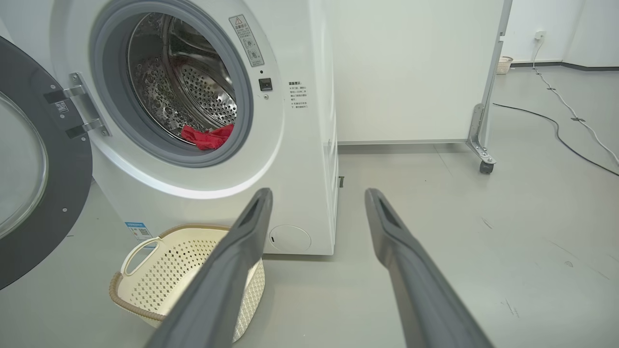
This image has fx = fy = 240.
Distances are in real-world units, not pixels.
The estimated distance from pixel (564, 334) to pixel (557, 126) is 1159 mm.
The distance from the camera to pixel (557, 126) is 1120 mm.
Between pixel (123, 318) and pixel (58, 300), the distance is 228 mm.
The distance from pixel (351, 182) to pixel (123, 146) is 694 mm.
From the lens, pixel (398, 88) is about 894 mm away.
